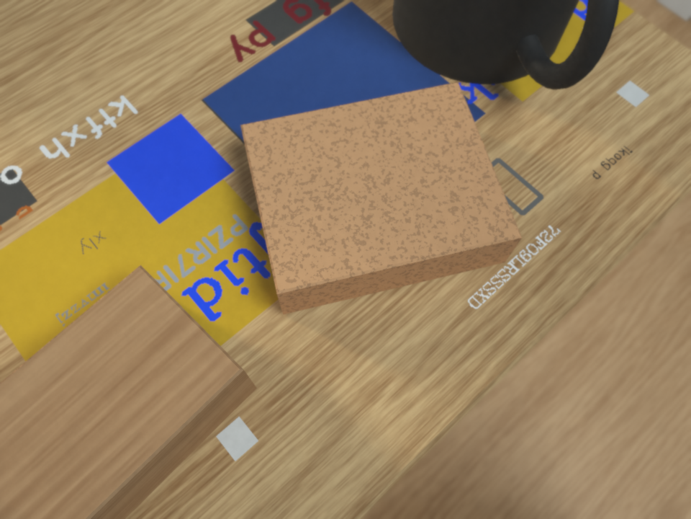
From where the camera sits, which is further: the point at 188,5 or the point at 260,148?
the point at 188,5

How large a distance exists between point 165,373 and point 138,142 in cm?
11.7

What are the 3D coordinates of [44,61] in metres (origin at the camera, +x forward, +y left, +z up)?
(0.264, 0.140, 0.092)

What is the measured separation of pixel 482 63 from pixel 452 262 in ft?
0.32

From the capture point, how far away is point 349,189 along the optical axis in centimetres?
21.1

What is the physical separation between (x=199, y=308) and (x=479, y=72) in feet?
0.52

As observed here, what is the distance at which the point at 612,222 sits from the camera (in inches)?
9.22

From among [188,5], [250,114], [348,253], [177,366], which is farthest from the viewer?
[188,5]

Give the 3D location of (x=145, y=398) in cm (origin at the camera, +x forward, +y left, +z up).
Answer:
(17.3, 6.1, -4.2)

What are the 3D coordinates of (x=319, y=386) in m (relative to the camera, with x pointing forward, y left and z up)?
(0.207, 0.010, -0.046)

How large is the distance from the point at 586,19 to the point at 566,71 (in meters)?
0.02

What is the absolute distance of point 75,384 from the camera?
0.17m

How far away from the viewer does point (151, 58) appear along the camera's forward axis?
26.6 centimetres

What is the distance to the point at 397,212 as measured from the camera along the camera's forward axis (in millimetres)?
207

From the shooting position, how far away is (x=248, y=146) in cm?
21.8

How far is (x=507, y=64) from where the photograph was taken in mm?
251

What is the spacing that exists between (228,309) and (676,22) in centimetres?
165.7

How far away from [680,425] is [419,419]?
108.3 cm

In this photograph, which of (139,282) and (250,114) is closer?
(139,282)

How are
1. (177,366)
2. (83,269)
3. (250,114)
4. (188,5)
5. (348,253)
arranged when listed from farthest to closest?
1. (188,5)
2. (250,114)
3. (83,269)
4. (348,253)
5. (177,366)

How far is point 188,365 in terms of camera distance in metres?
0.18

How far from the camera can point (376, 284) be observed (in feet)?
0.69
